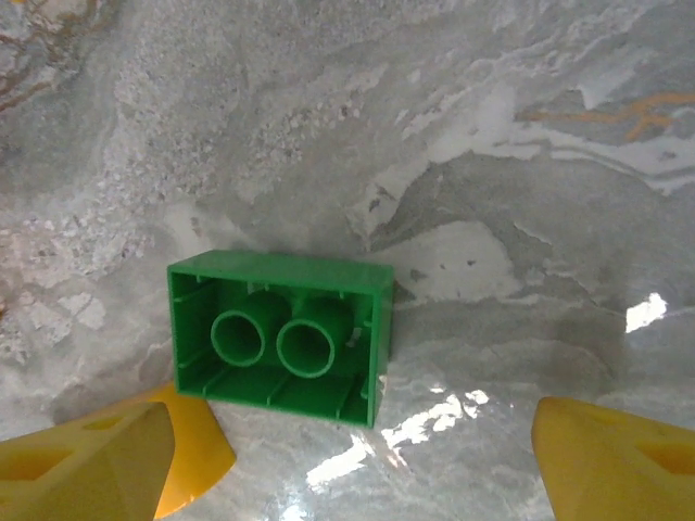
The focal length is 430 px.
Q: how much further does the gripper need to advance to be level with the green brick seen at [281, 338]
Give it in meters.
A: It's 0.009 meters.
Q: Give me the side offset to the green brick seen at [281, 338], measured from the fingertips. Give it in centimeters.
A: 1.6 centimeters left to line up with the green brick seen at [281, 338].
